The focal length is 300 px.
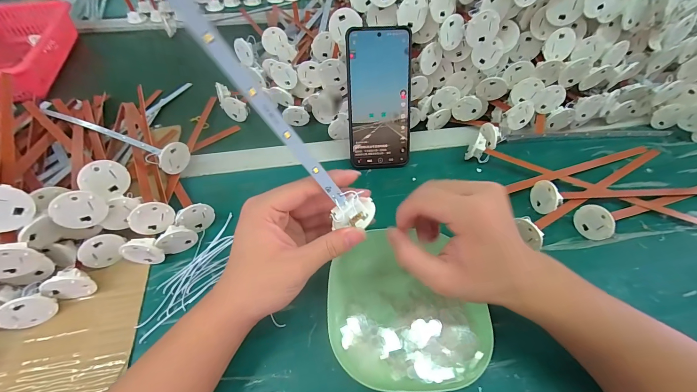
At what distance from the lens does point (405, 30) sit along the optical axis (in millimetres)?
342

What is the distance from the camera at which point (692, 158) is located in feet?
1.352

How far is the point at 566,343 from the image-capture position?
0.231m

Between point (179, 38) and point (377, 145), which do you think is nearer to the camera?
point (377, 145)

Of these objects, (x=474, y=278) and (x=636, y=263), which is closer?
(x=474, y=278)

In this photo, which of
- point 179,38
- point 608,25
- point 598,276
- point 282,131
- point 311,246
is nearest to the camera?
point 282,131

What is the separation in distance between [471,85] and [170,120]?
453 millimetres

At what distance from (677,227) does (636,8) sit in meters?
0.260

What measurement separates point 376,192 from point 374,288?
4.80 inches

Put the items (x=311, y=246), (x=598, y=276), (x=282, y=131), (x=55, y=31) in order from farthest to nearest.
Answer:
1. (x=55, y=31)
2. (x=598, y=276)
3. (x=311, y=246)
4. (x=282, y=131)

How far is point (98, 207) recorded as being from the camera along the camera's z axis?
0.886ft

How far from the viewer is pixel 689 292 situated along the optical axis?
307 millimetres

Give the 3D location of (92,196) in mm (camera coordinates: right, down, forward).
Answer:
(-228, 0, 265)

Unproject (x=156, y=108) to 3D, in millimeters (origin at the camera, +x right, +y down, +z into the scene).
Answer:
(-299, -137, 462)

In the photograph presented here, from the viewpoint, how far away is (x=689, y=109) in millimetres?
404

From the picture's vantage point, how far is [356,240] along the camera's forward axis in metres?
0.221

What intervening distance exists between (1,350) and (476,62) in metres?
0.581

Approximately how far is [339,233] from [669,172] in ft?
1.557

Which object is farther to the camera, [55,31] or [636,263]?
[55,31]

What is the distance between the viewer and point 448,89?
1.329 ft

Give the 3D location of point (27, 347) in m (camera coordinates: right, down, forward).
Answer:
(-0.289, 0.137, 0.267)

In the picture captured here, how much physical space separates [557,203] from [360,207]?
24.9 centimetres

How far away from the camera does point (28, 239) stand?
25.0 centimetres
